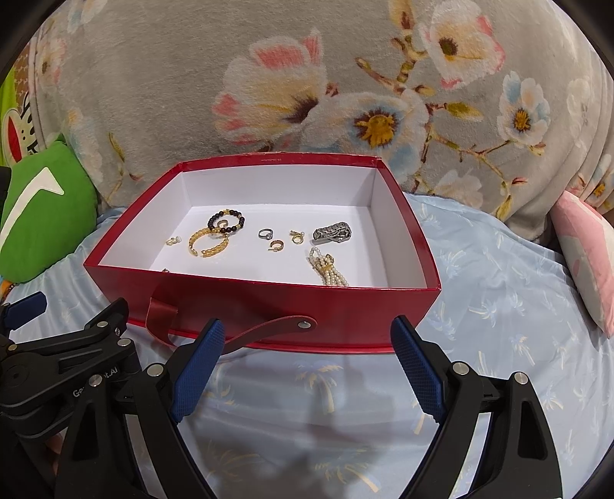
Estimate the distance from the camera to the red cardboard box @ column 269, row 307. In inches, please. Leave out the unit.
6.6
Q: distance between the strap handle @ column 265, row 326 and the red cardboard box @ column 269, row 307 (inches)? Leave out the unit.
0.6
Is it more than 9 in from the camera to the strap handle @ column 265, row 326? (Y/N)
N.
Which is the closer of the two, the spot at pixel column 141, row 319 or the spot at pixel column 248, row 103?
spot at pixel column 141, row 319
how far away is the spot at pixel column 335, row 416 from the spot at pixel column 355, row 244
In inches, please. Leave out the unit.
8.6
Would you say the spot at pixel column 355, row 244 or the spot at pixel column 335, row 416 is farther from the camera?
spot at pixel column 355, row 244
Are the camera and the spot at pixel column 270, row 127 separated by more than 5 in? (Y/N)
Y.
